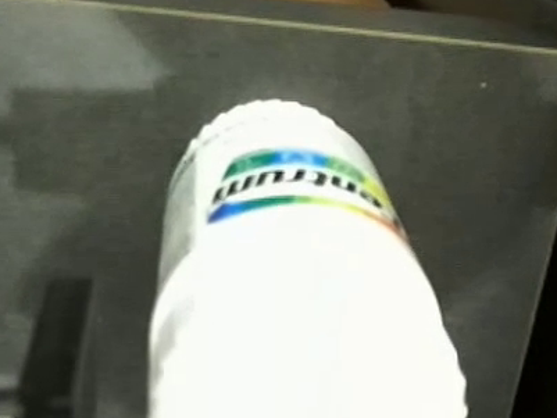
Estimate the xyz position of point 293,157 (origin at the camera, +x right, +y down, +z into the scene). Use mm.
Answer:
(3, -11, 213)

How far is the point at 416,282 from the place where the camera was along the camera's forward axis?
0.599 feet

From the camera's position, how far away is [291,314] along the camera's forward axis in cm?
17.0

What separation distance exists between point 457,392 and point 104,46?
5.11 inches

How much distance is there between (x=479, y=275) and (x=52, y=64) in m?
0.13

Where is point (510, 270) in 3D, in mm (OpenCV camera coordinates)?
(61, 16, 279)

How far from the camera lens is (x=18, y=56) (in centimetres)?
25.4

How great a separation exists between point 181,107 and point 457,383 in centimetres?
11.6

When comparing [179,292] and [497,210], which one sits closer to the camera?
[179,292]

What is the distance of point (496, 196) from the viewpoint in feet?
0.89

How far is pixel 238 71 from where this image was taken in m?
0.26

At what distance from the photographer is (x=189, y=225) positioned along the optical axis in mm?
209

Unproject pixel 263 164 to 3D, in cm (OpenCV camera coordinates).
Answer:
(-0.3, -0.9, 21.1)

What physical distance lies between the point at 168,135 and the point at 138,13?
3.2 centimetres

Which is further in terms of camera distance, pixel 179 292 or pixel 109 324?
pixel 109 324

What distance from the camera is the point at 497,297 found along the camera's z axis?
0.926 ft

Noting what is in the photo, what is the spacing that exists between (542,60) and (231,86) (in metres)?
0.08

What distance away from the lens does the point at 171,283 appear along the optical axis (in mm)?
194

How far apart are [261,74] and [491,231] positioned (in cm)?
7.4

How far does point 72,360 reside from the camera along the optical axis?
0.418ft
